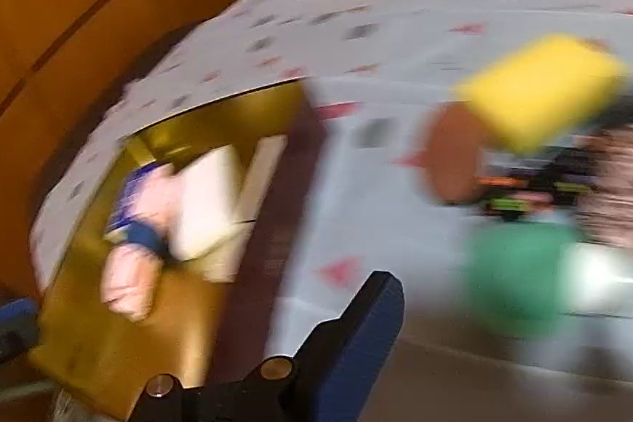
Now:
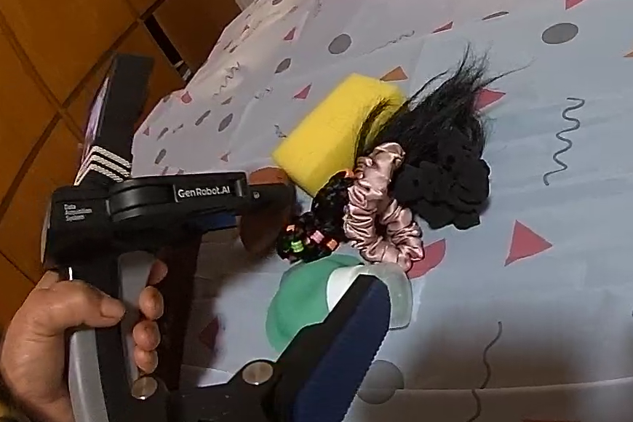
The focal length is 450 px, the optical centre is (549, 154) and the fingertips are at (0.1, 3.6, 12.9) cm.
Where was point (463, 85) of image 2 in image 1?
out of view
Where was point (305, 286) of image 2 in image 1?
[536, 252]
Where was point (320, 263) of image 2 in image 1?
[533, 228]
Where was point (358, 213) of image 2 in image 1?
[604, 189]
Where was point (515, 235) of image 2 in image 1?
out of view
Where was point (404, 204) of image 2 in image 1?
out of view
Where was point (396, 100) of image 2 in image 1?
[624, 77]
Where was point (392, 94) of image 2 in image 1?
[620, 70]
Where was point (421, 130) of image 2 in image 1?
out of view
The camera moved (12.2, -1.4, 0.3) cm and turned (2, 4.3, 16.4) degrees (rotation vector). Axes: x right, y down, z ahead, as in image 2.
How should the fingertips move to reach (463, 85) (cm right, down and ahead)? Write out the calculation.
Match in image 1: out of view, so can't triangulate
Depth ≈ 29.7 cm
Right of the camera = (x - centre x) × depth / focal length = (463 - 549) × 29.7 / 450 = -5.7 cm
Down from the camera = (y - centre y) × depth / focal length = (85 - 154) × 29.7 / 450 = -4.6 cm
Offset = (right, down, depth) - fingertips = (-5.7, -4.6, 29.7) - (0.1, 3.6, 12.9) = (-5.8, -8.2, 16.8) cm
Is that point where the fingertips would close? no
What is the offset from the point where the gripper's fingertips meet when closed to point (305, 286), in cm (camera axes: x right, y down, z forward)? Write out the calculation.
Match in image 1: (536, 252)
Lens distortion: too large to triangulate
Depth ≈ 20.8 cm
Right of the camera ≈ -13.2 cm
Down from the camera ≈ 7.1 cm
Offset = (right, down, depth) - fingertips = (-13.2, 7.1, 20.8) - (0.1, 3.6, 12.9) = (-13.3, 3.5, 7.9) cm
Is that point where the fingertips would close? no
